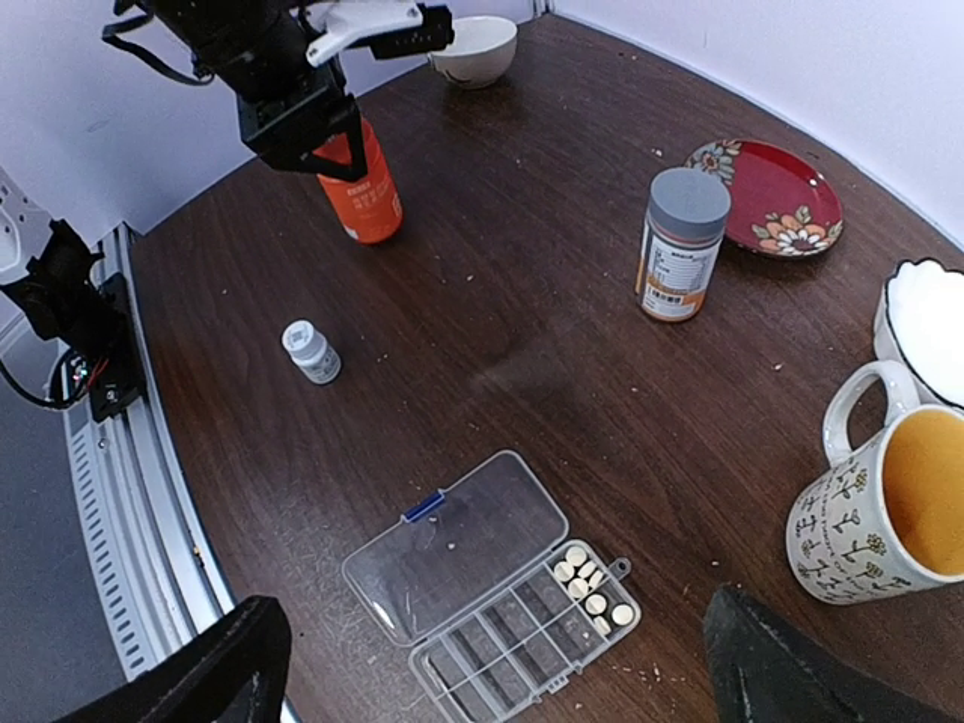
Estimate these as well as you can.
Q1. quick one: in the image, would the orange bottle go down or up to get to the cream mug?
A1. down

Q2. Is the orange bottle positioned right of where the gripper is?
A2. No

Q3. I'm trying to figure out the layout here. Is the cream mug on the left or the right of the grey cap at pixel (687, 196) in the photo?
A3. right

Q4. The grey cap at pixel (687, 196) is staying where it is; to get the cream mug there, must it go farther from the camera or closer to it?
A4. farther

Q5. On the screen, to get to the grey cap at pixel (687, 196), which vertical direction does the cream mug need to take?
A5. up

